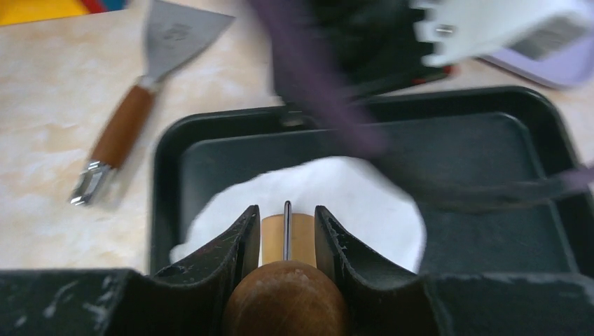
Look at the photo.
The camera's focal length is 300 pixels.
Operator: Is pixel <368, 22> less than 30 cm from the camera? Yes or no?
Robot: Yes.
